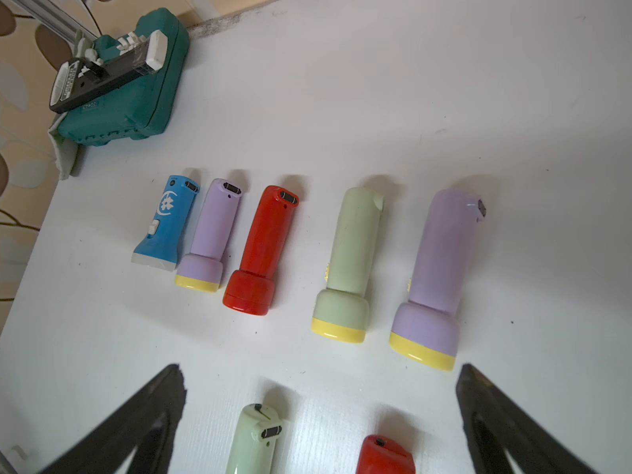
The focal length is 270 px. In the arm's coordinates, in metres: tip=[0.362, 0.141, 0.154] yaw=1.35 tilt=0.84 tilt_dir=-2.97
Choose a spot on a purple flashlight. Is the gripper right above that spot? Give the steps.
Purple flashlight: pixel (425, 326)
Spot straight below the gripper: (388, 348)
Offset right in the image ~ 0.032 m
Offset up in the image ~ 0.017 m
Image right, in the arm's axes = (cos(yaw), sin(yaw)) = (cos(1.35), sin(1.35)) = (0.219, 0.976)
Image up, in the arm's axes = (-sin(yaw), cos(yaw)) = (-0.976, 0.219)
Move = offset right * image right + offset up * image up = 0.032 * (0.219, 0.976) + 0.017 * (-0.976, 0.219) = (-0.010, 0.035) m
New position = tip + move = (0.362, 0.141) + (-0.010, 0.035) = (0.352, 0.176) m
Distance to move = sqrt((-0.010)**2 + 0.035**2) = 0.036 m
Lined up (within 0.02 m)? 0.036 >= 0.02, so no
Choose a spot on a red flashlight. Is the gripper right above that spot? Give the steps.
Red flashlight: pixel (249, 293)
Spot straight below the gripper: (388, 348)
Offset right in the image ~ -0.123 m
Offset up in the image ~ 0.043 m
Image right, in the arm's axes = (cos(yaw), sin(yaw)) = (cos(1.35), sin(1.35)) = (0.219, 0.976)
Image up, in the arm's axes = (-sin(yaw), cos(yaw)) = (-0.976, 0.219)
Move = offset right * image right + offset up * image up = -0.123 * (0.219, 0.976) + 0.043 * (-0.976, 0.219) = (-0.069, -0.111) m
New position = tip + move = (0.362, 0.141) + (-0.069, -0.111) = (0.293, 0.030) m
Distance to move = sqrt((-0.069)**2 + (-0.111)**2) = 0.131 m
Lined up (within 0.02 m)? 0.131 >= 0.02, so no
